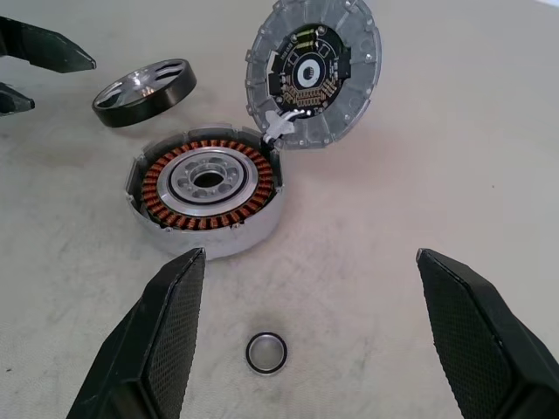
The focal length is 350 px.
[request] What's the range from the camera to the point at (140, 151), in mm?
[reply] 265 mm
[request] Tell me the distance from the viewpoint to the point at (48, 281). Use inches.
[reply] 7.4 in
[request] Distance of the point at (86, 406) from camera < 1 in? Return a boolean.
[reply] false
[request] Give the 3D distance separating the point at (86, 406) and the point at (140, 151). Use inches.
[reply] 9.2 in
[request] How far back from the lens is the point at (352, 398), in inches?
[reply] 6.0 in
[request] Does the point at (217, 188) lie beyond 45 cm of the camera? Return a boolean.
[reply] false
